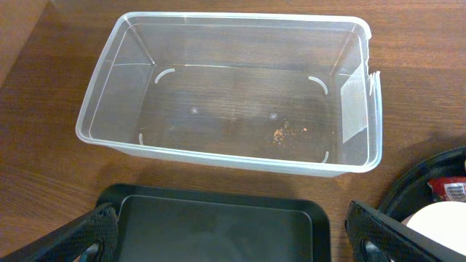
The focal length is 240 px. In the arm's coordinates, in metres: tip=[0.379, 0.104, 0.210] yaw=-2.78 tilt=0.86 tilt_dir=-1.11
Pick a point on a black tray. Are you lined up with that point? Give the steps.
Black tray: at (182, 225)
Spot straight below the gripper: (251, 226)
Gap right in the image: about -0.089 m
Gap up in the image: about -0.001 m
Image right, in the arm's axes = (cos(yaw), sin(yaw)) = (cos(-2.78), sin(-2.78)) = (-0.935, -0.354)
Image up, in the arm's axes = (-sin(yaw), cos(yaw)) = (0.354, -0.935)
Move = gap right * image right + gap up * image up = -0.089 * (-0.935, -0.354) + (-0.001) * (0.354, -0.935) = (0.083, 0.032) m
Goal = tip + move = (0.379, 0.104) + (0.083, 0.032) = (0.462, 0.136) m
Distance to move = sqrt(0.083^2 + 0.032^2) = 0.089 m
Lined up (within 0.02 m)? 0.089 >= 0.02, so no
